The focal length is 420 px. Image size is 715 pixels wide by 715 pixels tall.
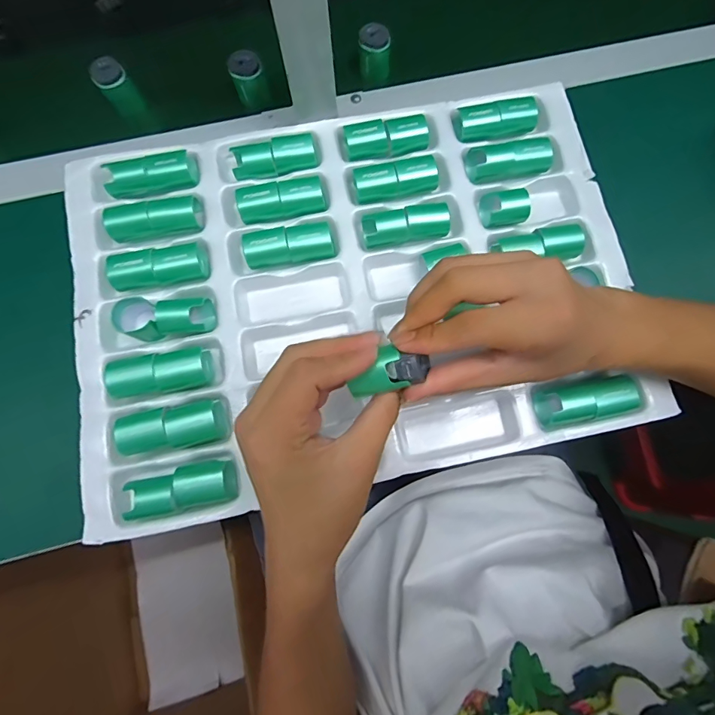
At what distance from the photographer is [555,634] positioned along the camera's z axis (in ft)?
1.12

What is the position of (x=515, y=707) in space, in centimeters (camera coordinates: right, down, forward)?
(10.4, 22.3, 28.1)

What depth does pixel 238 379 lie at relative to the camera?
0.33m

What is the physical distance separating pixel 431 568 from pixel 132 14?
59.9 centimetres

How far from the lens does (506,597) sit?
1.168 feet

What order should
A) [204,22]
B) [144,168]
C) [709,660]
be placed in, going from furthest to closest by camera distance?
[204,22] > [144,168] > [709,660]

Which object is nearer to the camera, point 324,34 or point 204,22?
point 324,34

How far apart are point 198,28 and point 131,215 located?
24.2 centimetres

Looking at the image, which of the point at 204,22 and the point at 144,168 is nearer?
the point at 144,168

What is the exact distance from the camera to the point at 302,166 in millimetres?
361

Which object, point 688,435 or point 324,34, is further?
point 688,435

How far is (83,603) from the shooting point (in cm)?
86.2

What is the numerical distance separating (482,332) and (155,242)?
0.935 ft

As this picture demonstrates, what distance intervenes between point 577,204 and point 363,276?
200 mm

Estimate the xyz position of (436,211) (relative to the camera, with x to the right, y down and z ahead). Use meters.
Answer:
(0.067, -0.124, 0.338)

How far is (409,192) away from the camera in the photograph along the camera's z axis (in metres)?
0.35

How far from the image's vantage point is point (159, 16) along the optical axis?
407mm

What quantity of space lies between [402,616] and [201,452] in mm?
219

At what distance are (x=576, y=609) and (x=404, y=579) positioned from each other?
0.462 feet

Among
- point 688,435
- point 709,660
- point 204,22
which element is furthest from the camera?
point 688,435

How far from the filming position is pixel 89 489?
1.053 ft

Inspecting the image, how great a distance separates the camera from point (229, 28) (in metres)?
0.43

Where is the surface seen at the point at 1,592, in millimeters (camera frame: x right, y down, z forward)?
(-541, 354, 699)
